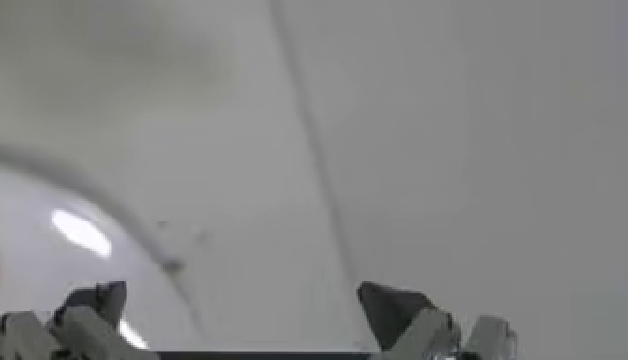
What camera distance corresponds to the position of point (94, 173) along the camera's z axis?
0.383 m

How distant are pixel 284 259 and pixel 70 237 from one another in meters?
0.163

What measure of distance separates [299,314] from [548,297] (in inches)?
6.29

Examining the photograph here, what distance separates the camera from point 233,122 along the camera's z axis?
0.467 metres

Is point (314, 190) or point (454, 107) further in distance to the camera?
point (314, 190)

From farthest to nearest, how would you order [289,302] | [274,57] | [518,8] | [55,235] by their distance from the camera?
[274,57] > [289,302] > [518,8] > [55,235]

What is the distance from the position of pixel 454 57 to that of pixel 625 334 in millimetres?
190

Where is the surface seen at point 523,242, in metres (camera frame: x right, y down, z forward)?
(0.127, 0.038, 0.409)

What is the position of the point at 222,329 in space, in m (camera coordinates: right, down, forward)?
(-0.061, 0.098, 0.408)

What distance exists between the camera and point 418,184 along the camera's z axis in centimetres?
46.3

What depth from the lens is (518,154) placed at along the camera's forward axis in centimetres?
40.3

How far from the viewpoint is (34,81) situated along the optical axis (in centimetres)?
37.7

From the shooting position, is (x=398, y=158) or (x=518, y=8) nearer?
(x=518, y=8)

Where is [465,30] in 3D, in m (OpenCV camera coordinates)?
(0.096, -0.096, 0.417)

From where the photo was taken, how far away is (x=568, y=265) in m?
0.390

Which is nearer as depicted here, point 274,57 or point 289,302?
point 289,302

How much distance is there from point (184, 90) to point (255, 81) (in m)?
0.067

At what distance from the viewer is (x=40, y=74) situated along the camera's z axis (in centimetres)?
38.0

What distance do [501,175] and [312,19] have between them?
0.680ft

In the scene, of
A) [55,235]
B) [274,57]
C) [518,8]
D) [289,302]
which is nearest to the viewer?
[55,235]

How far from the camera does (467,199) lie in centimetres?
43.4

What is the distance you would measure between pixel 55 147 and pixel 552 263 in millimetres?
311

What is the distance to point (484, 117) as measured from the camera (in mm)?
415
